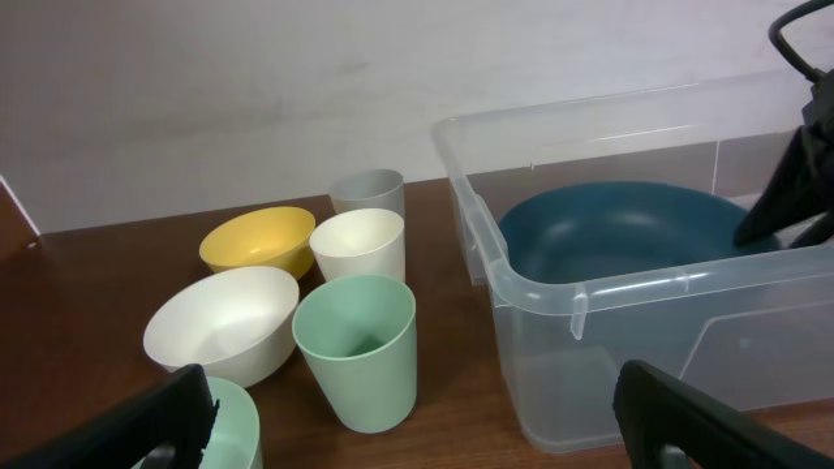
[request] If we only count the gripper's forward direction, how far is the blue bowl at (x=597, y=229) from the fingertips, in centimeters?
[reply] 29.9 centimeters.
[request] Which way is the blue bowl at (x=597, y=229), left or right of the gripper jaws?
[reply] Right.
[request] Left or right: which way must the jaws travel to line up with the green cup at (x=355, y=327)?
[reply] Left.
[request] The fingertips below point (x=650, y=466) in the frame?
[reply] No.
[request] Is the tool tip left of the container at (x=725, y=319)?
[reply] Yes.
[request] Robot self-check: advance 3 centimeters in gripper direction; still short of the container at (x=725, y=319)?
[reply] Yes.
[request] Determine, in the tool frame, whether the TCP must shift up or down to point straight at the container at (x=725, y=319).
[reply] Down.
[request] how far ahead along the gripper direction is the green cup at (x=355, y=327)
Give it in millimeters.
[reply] 167 millimeters.
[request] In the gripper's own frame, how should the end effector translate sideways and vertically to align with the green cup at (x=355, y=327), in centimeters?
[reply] Left by 4.4 centimeters / down by 11.6 centimeters.
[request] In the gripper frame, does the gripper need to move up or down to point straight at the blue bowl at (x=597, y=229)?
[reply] Down.
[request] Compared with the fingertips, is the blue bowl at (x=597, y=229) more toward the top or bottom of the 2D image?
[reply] Top.
